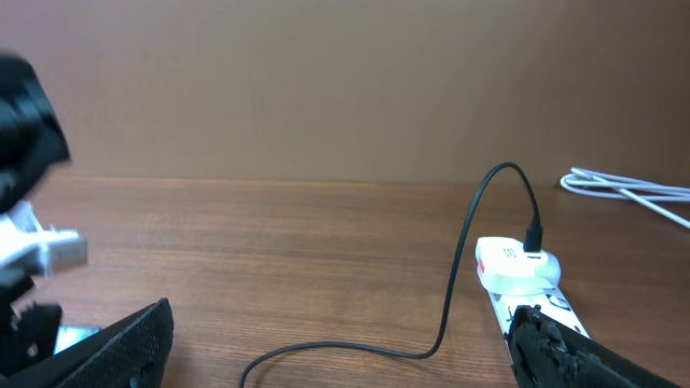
Q1. distance from camera to the socket near <518, 268>?
A1. 0.323 metres

Q2. How far is the spot at <40, 26> from where the picture was taken?
A2. 0.579 metres

Q3. What depth does the camera see the spot at <663, 207> at?
A3. 0.534 metres

Q4. Let me know the depth of the spot at <485, 203>.
A4. 0.559 metres

Q5. Looking at this photo, what's the depth of the spot at <262, 171>?
A5. 0.660 metres

Q6. Which has more distance from the camera: the spot at <118, 107> or the spot at <439, 25>?
A6. the spot at <118, 107>

